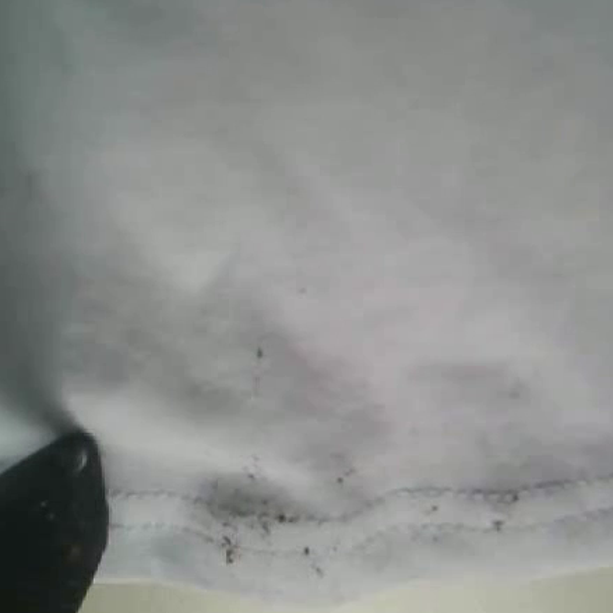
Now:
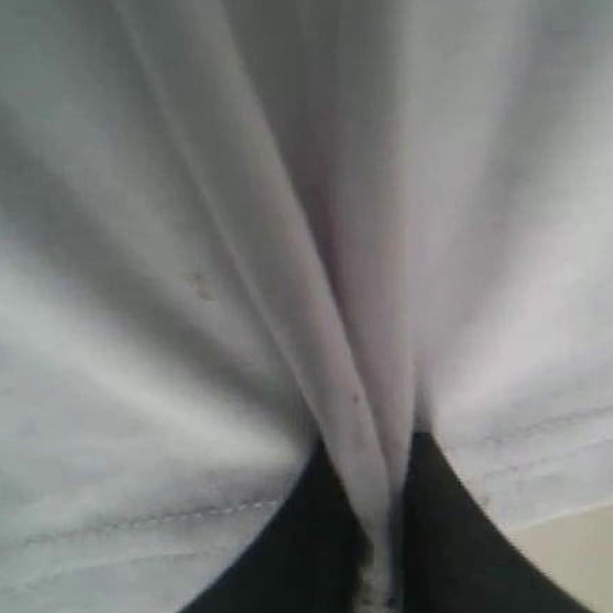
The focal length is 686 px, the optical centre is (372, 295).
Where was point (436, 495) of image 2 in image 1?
on the gripper
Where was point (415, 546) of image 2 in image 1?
on the gripper
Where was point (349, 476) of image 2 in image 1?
moved
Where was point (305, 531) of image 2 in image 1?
on the gripper
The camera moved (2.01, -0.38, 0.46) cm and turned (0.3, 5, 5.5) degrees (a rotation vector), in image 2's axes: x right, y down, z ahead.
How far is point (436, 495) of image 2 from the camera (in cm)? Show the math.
Match in image 1: it moves with the camera, so can't triangulate
Estimated depth: about 9.3 cm
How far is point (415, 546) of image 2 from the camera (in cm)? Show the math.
Match in image 1: it moves with the camera, so can't triangulate
Estimated depth: about 8.2 cm
